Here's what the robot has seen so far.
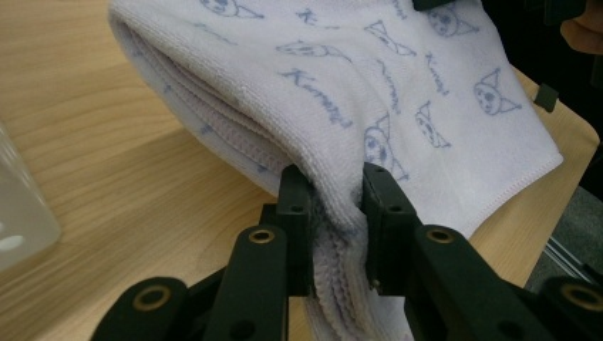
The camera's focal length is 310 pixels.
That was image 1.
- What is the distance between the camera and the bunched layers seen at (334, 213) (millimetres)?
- 86mm
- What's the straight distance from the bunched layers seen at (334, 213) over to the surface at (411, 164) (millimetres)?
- 58mm
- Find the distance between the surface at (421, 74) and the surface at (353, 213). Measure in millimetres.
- 117mm
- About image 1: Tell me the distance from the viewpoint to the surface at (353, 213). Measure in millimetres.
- 87mm
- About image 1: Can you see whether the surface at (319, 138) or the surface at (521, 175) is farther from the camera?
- the surface at (521, 175)
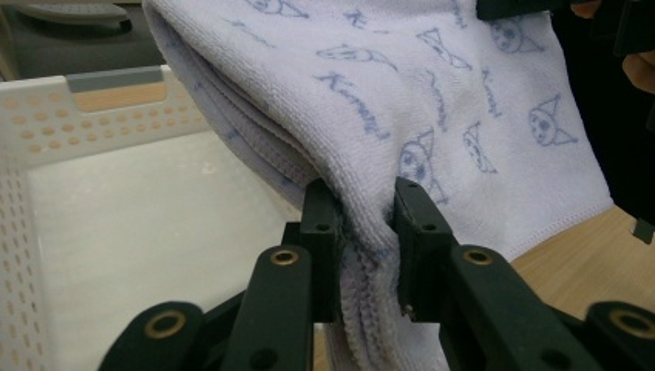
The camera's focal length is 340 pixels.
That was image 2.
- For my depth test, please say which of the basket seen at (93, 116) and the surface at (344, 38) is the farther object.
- the basket seen at (93, 116)
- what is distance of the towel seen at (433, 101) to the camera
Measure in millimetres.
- 127mm
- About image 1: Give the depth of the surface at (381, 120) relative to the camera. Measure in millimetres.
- 121mm
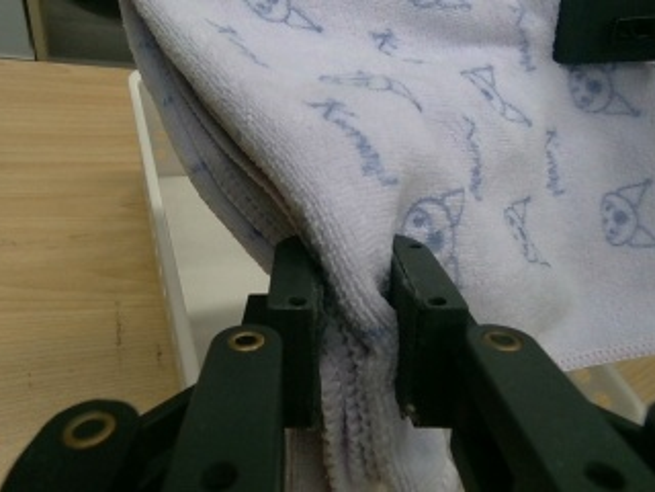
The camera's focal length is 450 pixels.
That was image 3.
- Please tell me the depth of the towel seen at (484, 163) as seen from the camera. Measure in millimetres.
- 143mm
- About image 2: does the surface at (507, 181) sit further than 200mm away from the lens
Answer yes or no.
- no
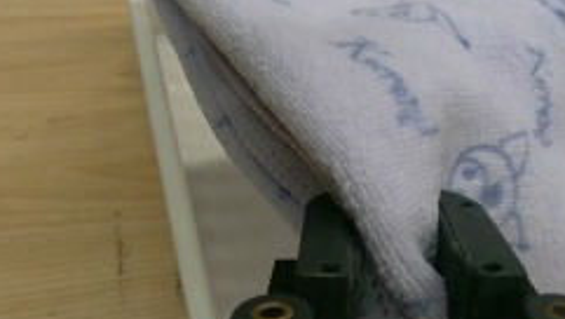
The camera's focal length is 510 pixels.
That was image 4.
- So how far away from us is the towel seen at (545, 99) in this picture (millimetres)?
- 127mm
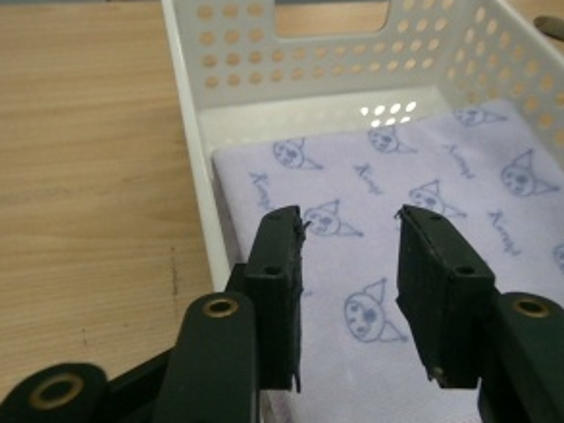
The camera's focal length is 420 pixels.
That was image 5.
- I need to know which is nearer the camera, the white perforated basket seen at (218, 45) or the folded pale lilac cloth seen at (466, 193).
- the folded pale lilac cloth
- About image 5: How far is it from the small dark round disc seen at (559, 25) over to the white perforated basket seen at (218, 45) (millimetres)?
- 368mm
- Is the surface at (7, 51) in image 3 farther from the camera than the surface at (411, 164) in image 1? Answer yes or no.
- yes
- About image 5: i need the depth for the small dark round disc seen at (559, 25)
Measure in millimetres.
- 412mm
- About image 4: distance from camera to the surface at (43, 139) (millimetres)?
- 235mm
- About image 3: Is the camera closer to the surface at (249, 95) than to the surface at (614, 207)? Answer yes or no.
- yes
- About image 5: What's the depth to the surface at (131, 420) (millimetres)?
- 64mm
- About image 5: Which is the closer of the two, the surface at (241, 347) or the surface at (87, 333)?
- the surface at (241, 347)
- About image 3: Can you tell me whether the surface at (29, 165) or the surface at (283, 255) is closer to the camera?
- the surface at (283, 255)
